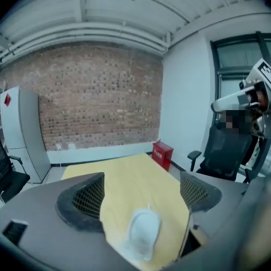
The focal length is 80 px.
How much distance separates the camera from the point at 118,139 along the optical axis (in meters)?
1.654

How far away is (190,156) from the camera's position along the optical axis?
59.0cm

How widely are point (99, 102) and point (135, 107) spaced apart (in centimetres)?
71.1

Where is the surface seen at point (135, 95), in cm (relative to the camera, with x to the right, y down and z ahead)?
(-0.3, -79.9, 152.2)

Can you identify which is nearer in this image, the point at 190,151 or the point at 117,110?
the point at 190,151

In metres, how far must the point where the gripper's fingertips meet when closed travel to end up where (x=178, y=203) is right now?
0.307

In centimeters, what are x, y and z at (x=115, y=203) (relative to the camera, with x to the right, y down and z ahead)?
(-8.7, 27.4, 26.5)

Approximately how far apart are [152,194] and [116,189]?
0.166 m

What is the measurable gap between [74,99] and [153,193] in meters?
1.662

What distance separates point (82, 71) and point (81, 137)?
119.0cm

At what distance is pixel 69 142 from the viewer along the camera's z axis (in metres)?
1.297

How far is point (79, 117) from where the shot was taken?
1.265 meters

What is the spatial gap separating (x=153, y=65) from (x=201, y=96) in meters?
1.282

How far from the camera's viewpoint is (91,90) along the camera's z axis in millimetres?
1212

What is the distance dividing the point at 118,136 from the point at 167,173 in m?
1.347

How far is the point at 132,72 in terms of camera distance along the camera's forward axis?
4.408 feet

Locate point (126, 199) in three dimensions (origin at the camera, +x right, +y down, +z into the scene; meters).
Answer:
(-0.043, 0.268, 0.283)

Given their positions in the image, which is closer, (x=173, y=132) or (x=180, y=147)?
(x=180, y=147)

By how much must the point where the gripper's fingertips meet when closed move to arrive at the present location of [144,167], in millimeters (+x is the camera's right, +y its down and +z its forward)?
(39, 151, 374)

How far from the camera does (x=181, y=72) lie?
44.13 inches

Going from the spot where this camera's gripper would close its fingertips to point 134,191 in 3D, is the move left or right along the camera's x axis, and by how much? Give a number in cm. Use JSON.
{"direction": "left", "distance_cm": 2.5}

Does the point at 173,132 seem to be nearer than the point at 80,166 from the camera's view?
No

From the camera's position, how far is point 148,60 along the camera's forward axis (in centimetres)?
135.1

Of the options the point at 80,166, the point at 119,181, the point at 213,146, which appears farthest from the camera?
the point at 213,146

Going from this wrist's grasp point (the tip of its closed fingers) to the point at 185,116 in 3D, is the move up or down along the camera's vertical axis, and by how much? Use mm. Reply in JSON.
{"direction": "up", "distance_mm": 397}

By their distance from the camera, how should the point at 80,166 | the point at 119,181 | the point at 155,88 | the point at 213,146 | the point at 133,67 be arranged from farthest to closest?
the point at 155,88 → the point at 133,67 → the point at 213,146 → the point at 80,166 → the point at 119,181

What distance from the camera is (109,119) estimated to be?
1480 millimetres
